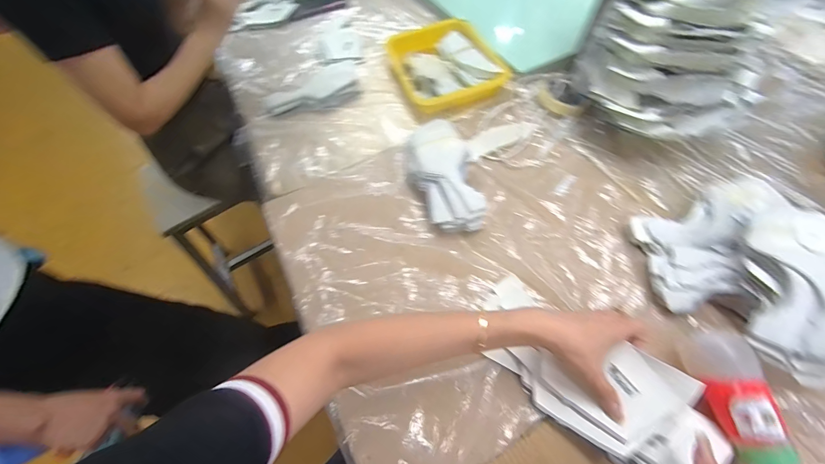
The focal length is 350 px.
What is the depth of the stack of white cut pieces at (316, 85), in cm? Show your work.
Endpoints: (352, 28), (275, 116)
Real span ≈ 26.1 cm
Span in the image = √((352 - 275)² + (116 - 28)²) = 117 px
Depth = focal length × real span / span in the image = 350 × 26.1 / 117 = 78.1 cm
